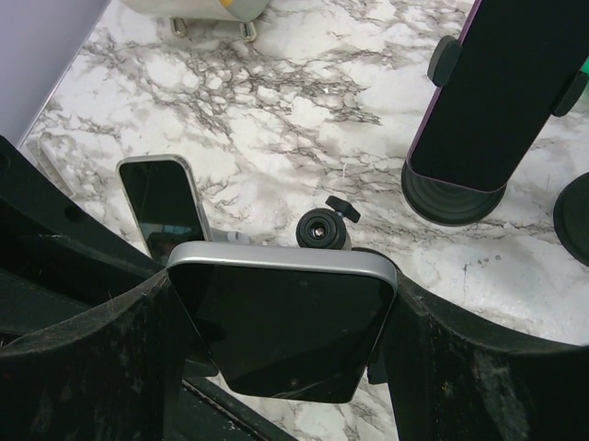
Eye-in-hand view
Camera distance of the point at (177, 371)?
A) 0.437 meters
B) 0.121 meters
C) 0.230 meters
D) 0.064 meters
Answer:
B)
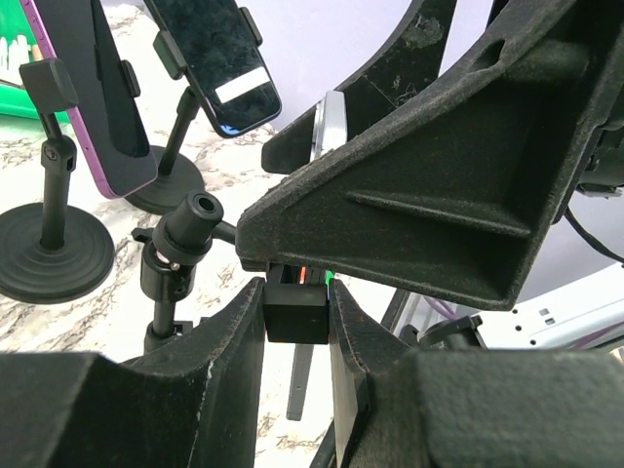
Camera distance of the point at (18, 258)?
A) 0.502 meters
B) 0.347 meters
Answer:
B)
